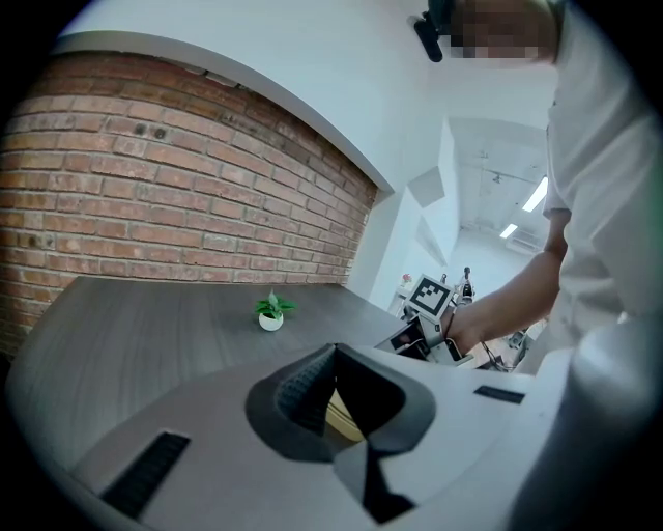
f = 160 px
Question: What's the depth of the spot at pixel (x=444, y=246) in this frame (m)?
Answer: 2.819 m

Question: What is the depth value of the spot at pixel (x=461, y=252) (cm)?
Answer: 441.6 cm

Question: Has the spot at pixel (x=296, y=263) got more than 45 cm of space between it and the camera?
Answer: Yes

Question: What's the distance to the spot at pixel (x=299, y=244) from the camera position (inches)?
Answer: 27.9 in

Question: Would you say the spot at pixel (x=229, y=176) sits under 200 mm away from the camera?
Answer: No

